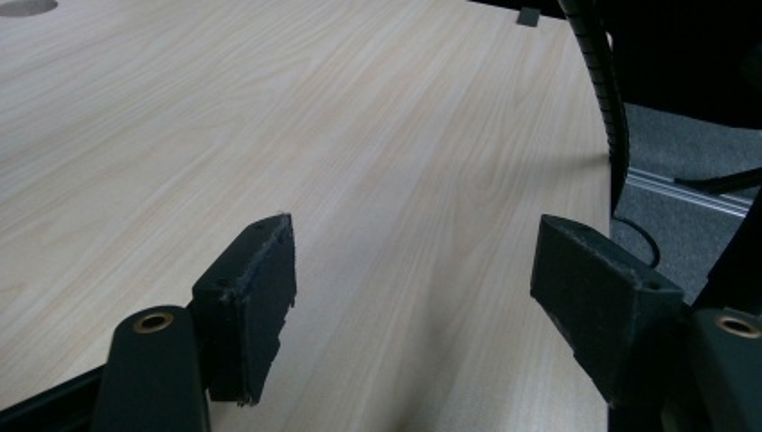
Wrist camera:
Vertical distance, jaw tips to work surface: 6.2 cm
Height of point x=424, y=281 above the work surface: 0.0 cm
